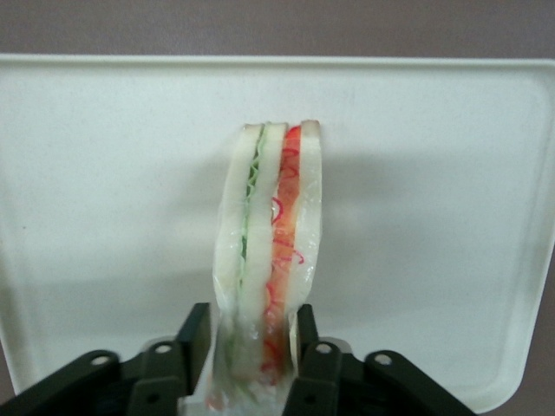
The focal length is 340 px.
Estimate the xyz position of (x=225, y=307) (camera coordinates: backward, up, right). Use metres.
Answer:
(-0.148, -0.042, -0.024)

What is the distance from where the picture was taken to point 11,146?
0.649 feet

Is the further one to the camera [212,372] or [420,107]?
[420,107]

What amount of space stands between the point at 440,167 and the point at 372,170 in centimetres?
4.6

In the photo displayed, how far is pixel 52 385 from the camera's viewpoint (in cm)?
9.7

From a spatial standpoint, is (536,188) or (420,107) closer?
(420,107)

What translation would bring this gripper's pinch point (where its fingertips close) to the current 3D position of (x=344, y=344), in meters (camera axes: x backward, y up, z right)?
(-0.030, -0.024, 0.049)

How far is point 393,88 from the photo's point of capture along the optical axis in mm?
206

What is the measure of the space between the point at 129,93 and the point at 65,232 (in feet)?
0.322

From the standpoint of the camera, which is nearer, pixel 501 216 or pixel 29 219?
pixel 29 219

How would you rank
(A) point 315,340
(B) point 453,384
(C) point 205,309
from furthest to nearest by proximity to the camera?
(B) point 453,384 → (C) point 205,309 → (A) point 315,340

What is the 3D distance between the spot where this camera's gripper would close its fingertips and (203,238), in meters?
0.079

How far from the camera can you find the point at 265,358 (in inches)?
5.73

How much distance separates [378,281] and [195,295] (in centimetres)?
13.0

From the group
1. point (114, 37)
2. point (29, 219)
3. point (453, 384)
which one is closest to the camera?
point (114, 37)

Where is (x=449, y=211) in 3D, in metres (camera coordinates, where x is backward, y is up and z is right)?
(-0.232, 0.001, 0.117)

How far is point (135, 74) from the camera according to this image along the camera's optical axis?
7.58 inches

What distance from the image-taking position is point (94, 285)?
0.225 m

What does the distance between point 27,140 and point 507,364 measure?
383 mm

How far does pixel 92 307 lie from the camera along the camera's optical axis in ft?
0.752

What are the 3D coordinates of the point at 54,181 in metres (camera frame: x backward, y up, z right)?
(-0.205, 0.019, -0.138)

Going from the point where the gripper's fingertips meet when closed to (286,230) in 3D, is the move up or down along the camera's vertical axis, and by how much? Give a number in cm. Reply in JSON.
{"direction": "up", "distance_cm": 4.4}

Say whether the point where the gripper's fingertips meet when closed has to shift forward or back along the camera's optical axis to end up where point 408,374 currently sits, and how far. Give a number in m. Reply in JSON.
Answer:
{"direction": "back", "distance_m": 0.063}

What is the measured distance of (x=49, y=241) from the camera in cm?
21.5

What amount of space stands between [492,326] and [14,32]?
373 mm

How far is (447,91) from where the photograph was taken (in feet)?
0.686
